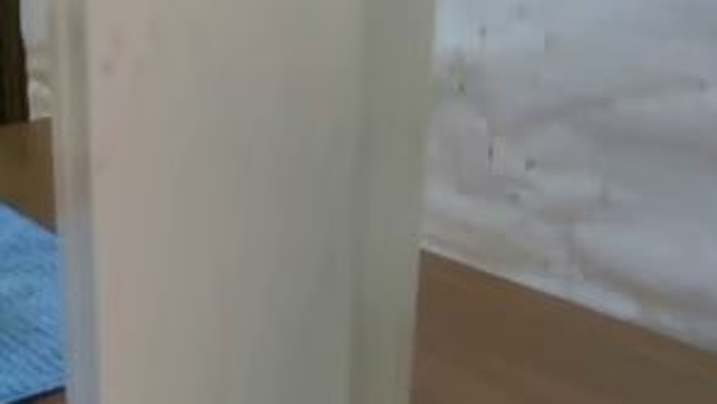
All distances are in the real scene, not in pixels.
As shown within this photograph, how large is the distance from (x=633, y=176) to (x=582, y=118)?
0.145 ft

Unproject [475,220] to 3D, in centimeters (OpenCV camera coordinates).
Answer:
(7.6, 1.3, 55.5)

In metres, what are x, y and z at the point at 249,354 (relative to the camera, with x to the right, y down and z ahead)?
(-0.007, 0.010, 0.053)

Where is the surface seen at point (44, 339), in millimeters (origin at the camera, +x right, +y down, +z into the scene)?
(-177, 78, 427)

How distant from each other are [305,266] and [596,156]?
463mm

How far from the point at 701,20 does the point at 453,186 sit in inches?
7.03

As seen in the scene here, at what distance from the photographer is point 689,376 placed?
44.6 cm

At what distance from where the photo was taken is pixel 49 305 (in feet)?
1.520

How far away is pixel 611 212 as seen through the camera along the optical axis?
49.6 centimetres

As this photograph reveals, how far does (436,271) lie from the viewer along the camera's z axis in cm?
55.2

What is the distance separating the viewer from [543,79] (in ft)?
1.658

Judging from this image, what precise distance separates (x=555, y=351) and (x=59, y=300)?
29.4cm

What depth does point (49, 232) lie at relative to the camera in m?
0.565

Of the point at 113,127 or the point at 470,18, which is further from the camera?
the point at 470,18

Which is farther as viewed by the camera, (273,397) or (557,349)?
(557,349)

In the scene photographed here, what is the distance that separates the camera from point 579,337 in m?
0.478

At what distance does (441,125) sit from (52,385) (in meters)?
0.306

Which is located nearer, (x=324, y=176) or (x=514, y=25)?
(x=324, y=176)

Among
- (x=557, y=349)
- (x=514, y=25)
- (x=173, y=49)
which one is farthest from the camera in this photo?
(x=514, y=25)

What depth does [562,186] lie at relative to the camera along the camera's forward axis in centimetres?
51.1

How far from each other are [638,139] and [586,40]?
0.063 meters

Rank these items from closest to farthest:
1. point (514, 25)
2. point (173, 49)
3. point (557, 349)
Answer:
point (173, 49) < point (557, 349) < point (514, 25)

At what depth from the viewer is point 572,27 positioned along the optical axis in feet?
1.606
